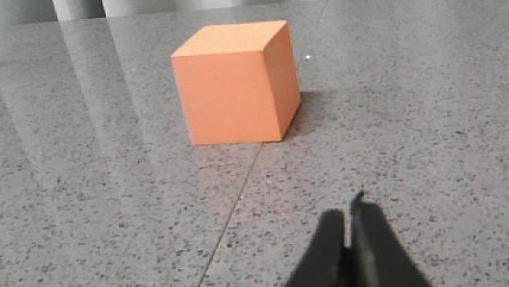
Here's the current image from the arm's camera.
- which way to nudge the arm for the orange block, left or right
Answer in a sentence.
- For the orange block, it's left.
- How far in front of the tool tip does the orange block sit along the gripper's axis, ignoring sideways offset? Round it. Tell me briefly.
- Roughly 24cm.
